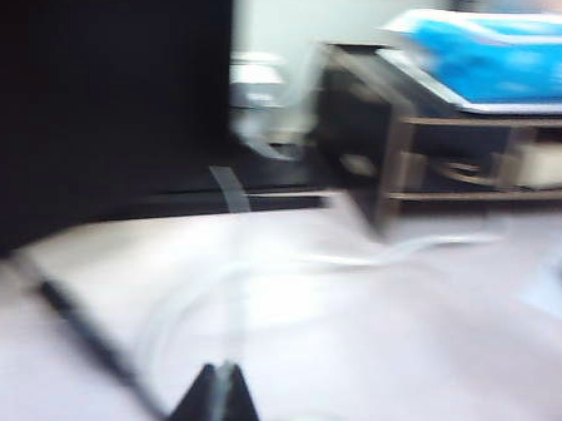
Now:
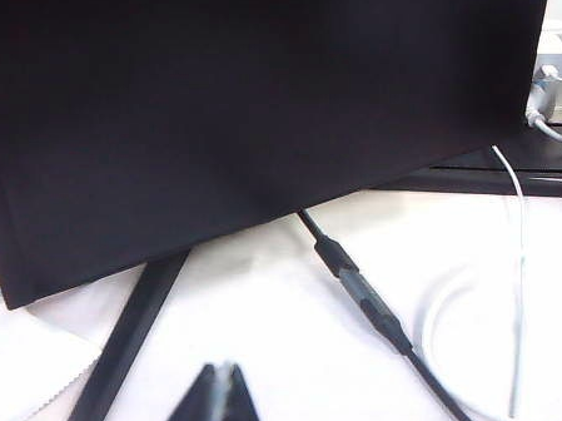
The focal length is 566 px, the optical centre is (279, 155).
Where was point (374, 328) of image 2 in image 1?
[98, 365]
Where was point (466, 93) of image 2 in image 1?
[182, 122]
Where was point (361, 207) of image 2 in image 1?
[91, 241]
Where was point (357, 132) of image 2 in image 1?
[72, 166]
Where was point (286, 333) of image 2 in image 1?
out of view
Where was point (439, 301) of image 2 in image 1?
[165, 324]
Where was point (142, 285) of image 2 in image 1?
out of view
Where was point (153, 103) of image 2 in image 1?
out of view
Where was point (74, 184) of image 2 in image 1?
out of view
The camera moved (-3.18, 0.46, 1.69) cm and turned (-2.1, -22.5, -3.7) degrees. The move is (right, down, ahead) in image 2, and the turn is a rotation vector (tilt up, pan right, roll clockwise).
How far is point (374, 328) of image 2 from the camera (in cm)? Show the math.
In image 1: (98, 365)
Lens distortion: small
With the camera's turn undone = (98, 365) rotated by (2.1, 22.5, 3.7) degrees = (315, 328)
Shift in x = 315 - 374 = -59 px
Pixels from centre = 315 - 279 = 36 px
Depth = (focal length × move right - pixels from centre × move ahead) / shift = (566 × (-3.18) - 36 × 1.69) / (-59) = (-1799.88 - 60.84) / (-59) = -1860.72 / (-59) = 31.5 cm
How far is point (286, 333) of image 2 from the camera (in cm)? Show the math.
In image 1: out of view, so can't triangulate
Depth by eye ≈ 32.0 cm
